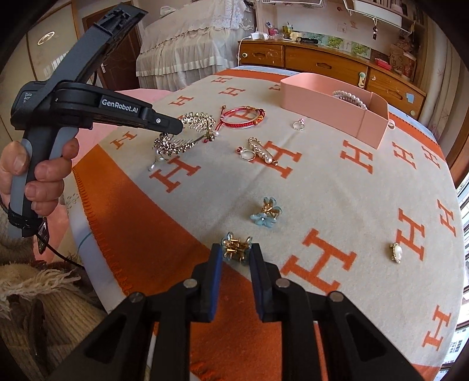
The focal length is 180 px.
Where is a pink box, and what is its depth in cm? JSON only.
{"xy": [307, 93], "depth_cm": 21.0}
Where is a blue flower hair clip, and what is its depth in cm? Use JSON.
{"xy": [271, 210], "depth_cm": 13.4}
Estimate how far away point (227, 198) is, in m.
0.163
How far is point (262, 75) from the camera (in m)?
0.397
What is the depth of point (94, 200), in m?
0.185
